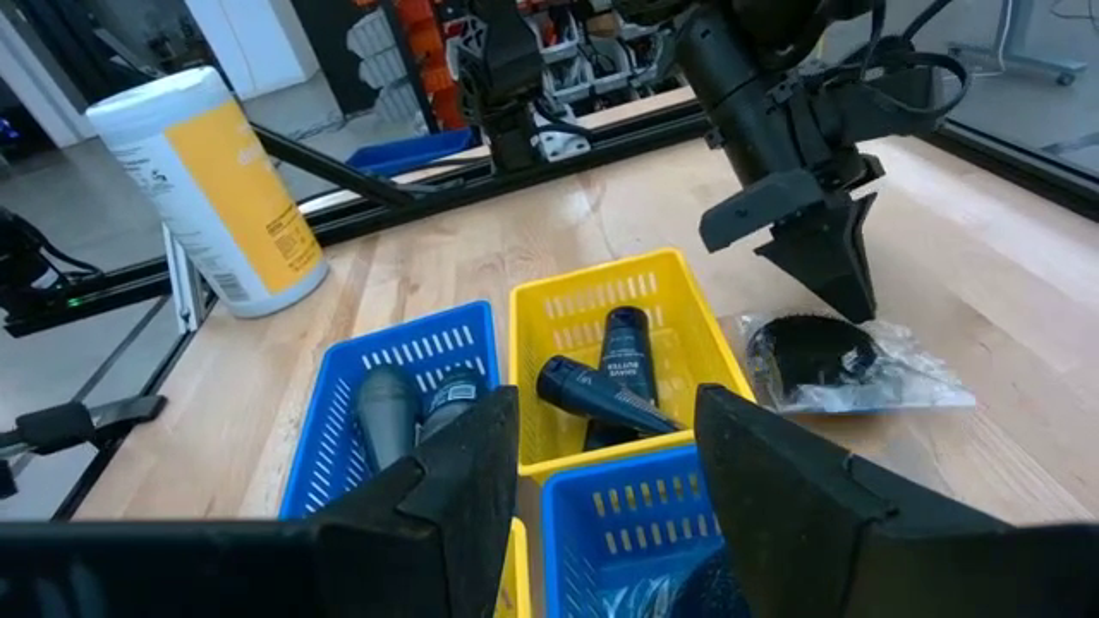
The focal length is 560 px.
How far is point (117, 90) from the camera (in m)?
0.516
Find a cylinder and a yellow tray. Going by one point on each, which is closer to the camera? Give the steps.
Cylinder: pixel (174, 127), depth: about 44.2 cm
Yellow tray: pixel (562, 302), depth: about 36.6 cm
Compare the depths: 36.6 < 44.2
Answer: yellow tray
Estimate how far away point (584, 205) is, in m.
0.562
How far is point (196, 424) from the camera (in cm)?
43.3
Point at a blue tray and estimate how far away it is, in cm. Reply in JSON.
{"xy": [631, 531], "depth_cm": 24.9}
